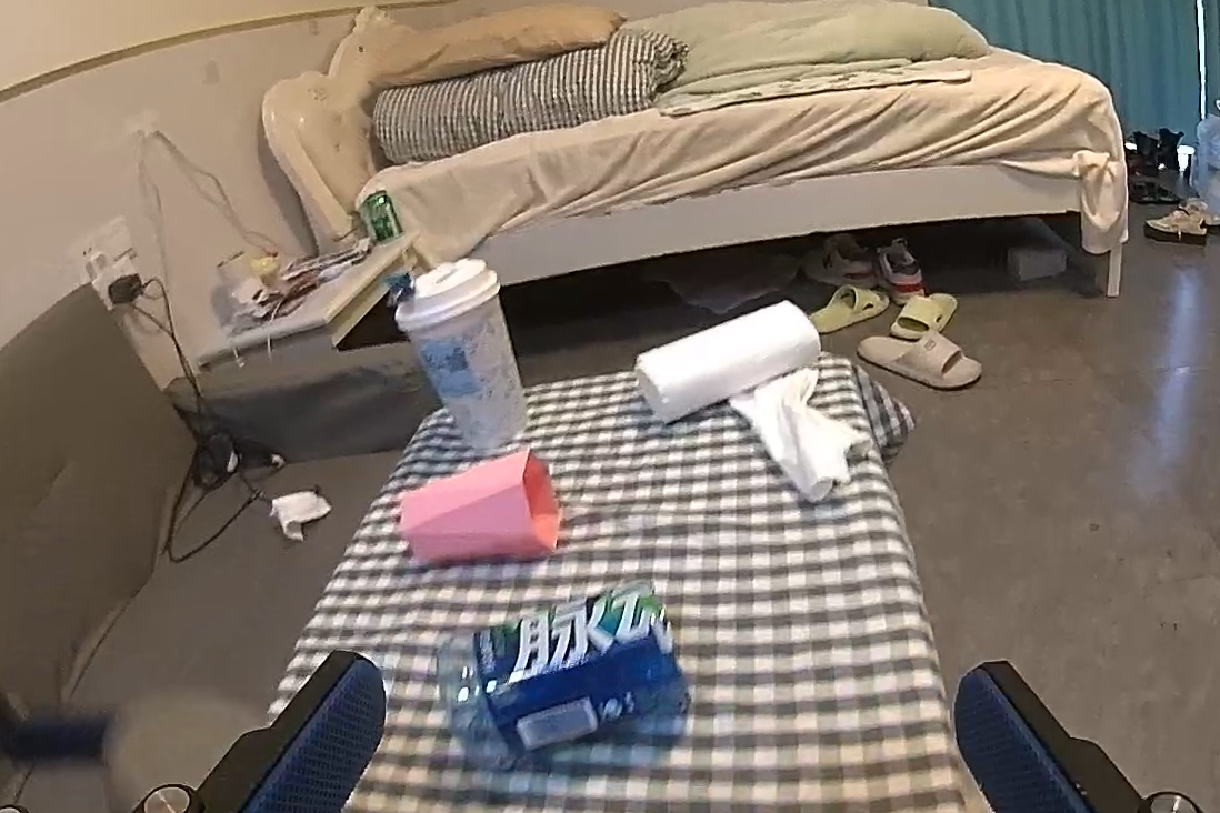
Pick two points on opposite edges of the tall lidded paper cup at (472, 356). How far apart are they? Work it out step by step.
Actual span ≈ 7.4 cm
Edges: (422, 368), (512, 348)
Span in pixels = √((512 - 422)² + (368 - 348)²) = 92 px
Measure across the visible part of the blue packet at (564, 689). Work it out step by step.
Actual span ≈ 6.2 cm
Edges: (539, 610), (580, 739)
Span in pixels = √((580 - 539)² + (739 - 610)²) = 135 px
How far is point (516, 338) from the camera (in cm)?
194.4
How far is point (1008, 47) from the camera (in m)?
2.462
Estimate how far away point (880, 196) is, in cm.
147.0
